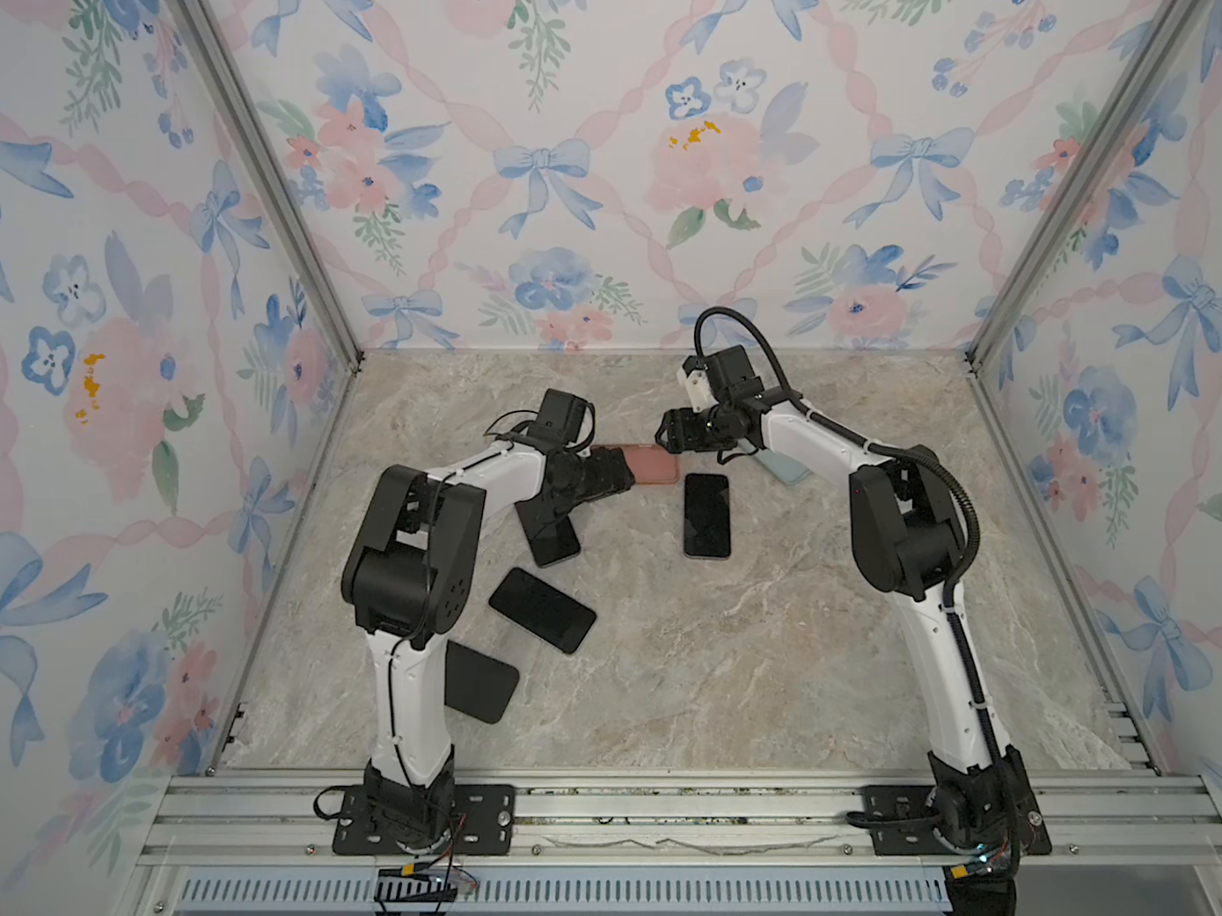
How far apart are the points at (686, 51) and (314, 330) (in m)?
0.766
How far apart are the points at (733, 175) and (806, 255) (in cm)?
19.8
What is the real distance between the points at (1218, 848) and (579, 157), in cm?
117.5
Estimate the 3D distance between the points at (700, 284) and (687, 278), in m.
0.026
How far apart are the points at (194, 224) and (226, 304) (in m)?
0.110
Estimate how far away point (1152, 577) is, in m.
0.861
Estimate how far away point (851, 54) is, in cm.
86.8
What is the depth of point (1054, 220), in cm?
101.6
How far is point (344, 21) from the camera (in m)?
0.832
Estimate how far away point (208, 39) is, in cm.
81.0
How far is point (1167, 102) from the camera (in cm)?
84.6
